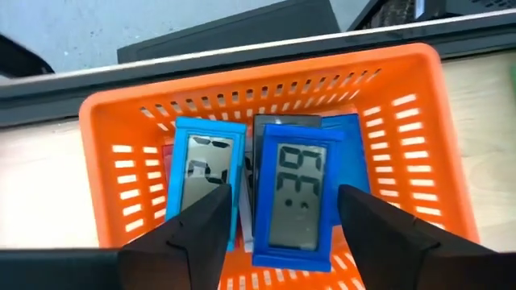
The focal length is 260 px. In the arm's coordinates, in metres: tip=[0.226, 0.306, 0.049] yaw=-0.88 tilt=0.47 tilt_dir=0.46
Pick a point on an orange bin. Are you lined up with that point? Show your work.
Orange bin: at (129, 168)
Spot straight below the gripper: (280, 192)
Offset right in the picture ~ -0.069 m
Offset up in the picture ~ 0.010 m
Picture right, in the arm's axes = (cos(yaw), sin(yaw)) = (cos(-0.88), sin(-0.88)) = (0.637, -0.771)
Picture up, in the arm's axes = (-sin(yaw), cos(yaw)) = (0.771, 0.637)
Move = offset right * picture right + offset up * picture up = -0.069 * (0.637, -0.771) + 0.010 * (0.771, 0.637) = (-0.036, 0.060) m
Target = tip + move = (0.226, 0.306) + (-0.036, 0.060) = (0.190, 0.366) m
Distance to move = sqrt((-0.036)**2 + 0.060**2) = 0.070 m
Lined up (within 0.02 m)? 0.070 >= 0.02, so no
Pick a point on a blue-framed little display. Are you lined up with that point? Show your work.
Blue-framed little display: at (294, 200)
Spot straight below the gripper: (280, 192)
Offset right in the picture ~ 0.007 m
Offset up in the picture ~ -0.004 m
Picture right, in the arm's axes = (cos(yaw), sin(yaw)) = (cos(-0.88), sin(-0.88)) = (0.637, -0.771)
Picture up, in the arm's axes = (-sin(yaw), cos(yaw)) = (0.771, 0.637)
Move = offset right * picture right + offset up * picture up = 0.007 * (0.637, -0.771) + (-0.004) * (0.771, 0.637) = (0.001, -0.008) m
Target = tip + move = (0.226, 0.306) + (0.001, -0.008) = (0.227, 0.298) m
Distance to move = sqrt(0.001**2 + (-0.008)**2) = 0.008 m
Lined up (within 0.02 m)? 0.008 < 0.02, so yes
